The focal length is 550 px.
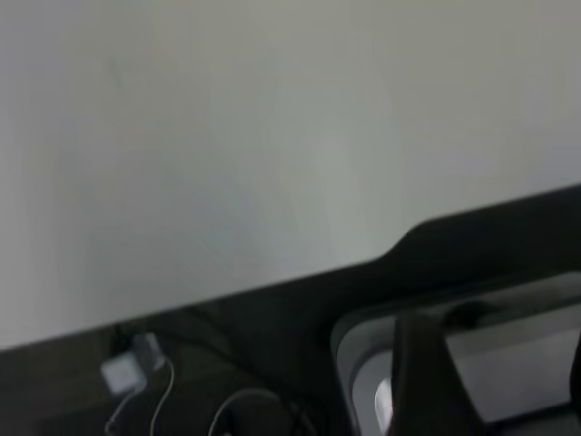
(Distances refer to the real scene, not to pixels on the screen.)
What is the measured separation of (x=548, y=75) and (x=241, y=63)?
0.925ft

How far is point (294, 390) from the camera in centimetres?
153.0

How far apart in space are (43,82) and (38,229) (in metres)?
0.129

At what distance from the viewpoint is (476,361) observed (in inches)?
32.98

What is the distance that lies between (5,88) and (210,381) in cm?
116.0

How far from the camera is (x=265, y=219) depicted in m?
0.502

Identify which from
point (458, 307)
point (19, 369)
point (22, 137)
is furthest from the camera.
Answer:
point (19, 369)

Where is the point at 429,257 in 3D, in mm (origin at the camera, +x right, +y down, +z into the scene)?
(361, 89, 1513)

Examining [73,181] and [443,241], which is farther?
[443,241]

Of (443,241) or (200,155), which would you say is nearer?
(200,155)

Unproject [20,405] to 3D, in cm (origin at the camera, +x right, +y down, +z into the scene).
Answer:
(-72.2, 47.3, 146.7)

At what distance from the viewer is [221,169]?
49.9cm

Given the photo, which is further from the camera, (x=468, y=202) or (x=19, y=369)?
(x=19, y=369)

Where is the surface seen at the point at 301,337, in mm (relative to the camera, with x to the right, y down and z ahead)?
(14, 308, 1518)

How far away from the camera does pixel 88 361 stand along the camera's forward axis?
1468 mm

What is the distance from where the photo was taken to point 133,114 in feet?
1.623

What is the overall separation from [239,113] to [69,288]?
0.216 metres

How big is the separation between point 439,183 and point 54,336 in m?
0.370

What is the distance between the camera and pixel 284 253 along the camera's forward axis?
0.504 metres

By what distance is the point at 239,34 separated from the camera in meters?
0.499

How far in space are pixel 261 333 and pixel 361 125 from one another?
1.090 m

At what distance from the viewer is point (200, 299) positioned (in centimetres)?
50.0

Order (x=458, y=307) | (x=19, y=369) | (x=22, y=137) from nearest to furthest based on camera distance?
(x=22, y=137) → (x=458, y=307) → (x=19, y=369)
